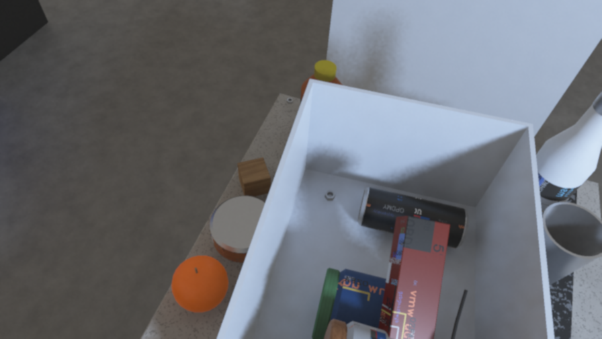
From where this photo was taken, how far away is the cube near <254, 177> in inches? ~24.0 inches.
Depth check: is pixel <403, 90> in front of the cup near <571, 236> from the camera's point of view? No.
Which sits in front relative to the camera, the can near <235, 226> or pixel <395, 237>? Pixel <395, 237>.
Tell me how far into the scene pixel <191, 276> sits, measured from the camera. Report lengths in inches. ~19.5 inches.
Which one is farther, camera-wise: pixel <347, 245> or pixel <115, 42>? Pixel <115, 42>.
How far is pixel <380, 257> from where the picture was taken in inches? ~22.9 inches.
